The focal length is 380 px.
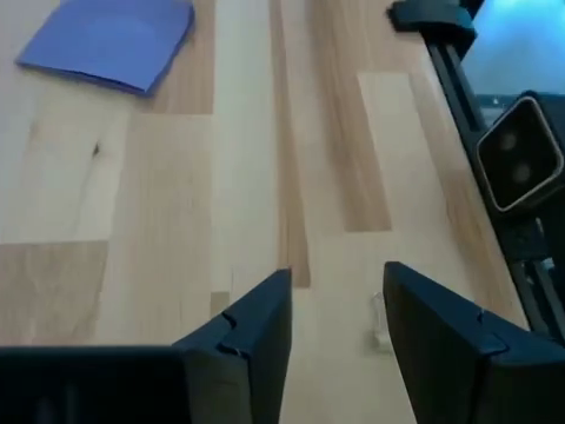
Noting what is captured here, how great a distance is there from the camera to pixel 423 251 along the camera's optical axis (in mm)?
179

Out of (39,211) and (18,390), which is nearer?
(18,390)

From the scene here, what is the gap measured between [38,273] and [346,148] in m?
0.154

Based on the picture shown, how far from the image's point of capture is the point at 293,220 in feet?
0.598

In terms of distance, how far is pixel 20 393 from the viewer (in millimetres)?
36

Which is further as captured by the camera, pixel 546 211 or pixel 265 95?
pixel 265 95

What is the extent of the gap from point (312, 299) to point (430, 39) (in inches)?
8.14

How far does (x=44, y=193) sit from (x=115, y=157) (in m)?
0.035

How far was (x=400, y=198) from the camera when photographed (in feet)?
0.633

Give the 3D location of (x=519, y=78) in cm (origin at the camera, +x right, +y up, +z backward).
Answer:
(16.7, 9.4, -25.6)

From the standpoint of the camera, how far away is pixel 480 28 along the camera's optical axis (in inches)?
10.98

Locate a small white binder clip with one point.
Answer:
(379, 324)

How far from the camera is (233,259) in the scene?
170 mm

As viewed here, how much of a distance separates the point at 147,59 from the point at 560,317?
24.9 cm

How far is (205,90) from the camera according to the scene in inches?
8.63

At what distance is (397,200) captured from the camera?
192mm

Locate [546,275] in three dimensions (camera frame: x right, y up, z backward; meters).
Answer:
(0.125, -0.030, -0.170)

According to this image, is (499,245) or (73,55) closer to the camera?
(499,245)
